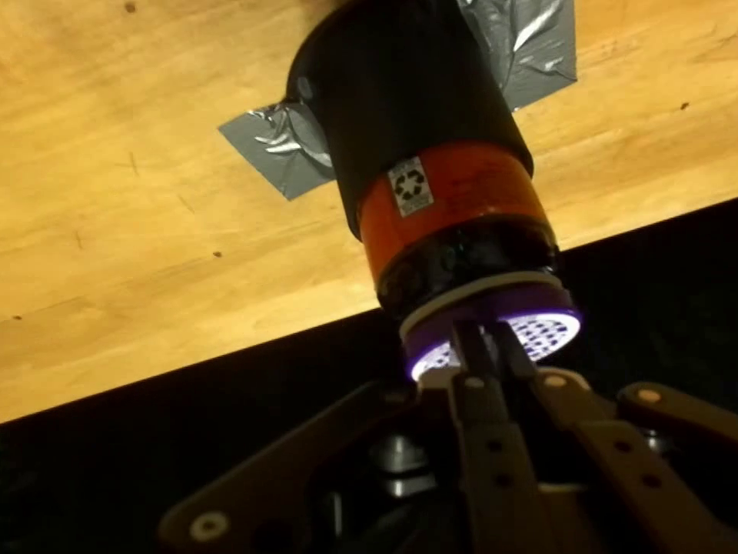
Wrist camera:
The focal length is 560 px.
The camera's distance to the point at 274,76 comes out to 0.24 m.
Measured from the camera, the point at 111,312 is 0.40 m away.
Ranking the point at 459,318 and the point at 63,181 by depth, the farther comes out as the point at 63,181.
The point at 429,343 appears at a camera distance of 0.18 m.
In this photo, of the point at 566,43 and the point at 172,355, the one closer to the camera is the point at 566,43.
